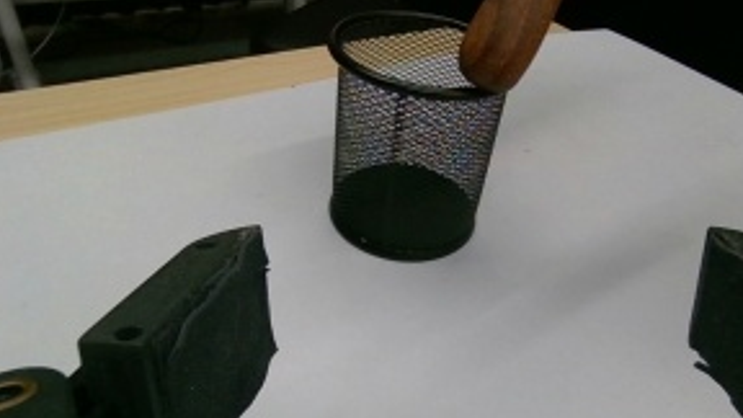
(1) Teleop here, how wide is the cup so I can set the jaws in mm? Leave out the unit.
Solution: 77
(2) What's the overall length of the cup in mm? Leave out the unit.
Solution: 128
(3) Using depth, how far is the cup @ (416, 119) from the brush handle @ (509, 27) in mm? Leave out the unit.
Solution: 54
